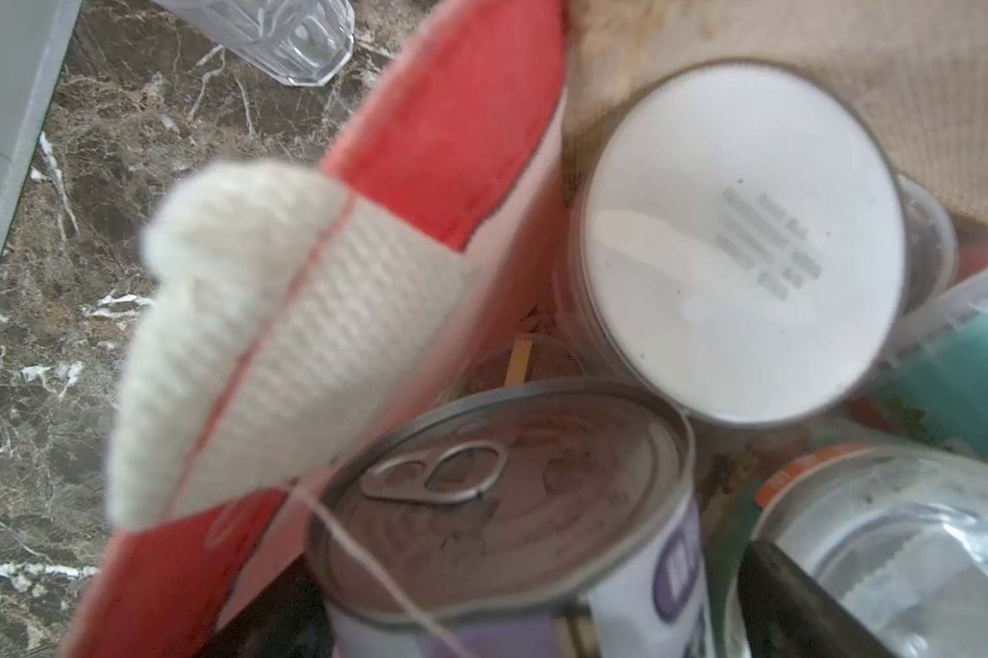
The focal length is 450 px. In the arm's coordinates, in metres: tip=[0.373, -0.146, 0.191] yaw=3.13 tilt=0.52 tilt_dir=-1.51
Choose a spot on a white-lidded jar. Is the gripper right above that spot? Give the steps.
White-lidded jar: at (728, 285)
Spot straight below the gripper: (539, 568)
Error right in the picture ≈ 0.045 m
Error up in the picture ≈ 0.057 m
Picture right, in the arm's axes = (cos(yaw), sin(yaw)) = (cos(3.13), sin(3.13)) = (-1.000, 0.012)
Picture up, in the arm's axes = (-sin(yaw), cos(yaw)) = (-0.012, -1.000)
Move = error right × picture right + error up × picture up = 0.045 × (-1.000, 0.012) + 0.057 × (-0.012, -1.000) = (-0.046, -0.056) m
Target = tip + move = (0.373, -0.146) + (-0.046, -0.056) = (0.327, -0.202) m
Length of the move = √((-0.046)² + (-0.056)²) = 0.072 m
Lined up (within 0.02 m)? 0.072 ≥ 0.02, so no
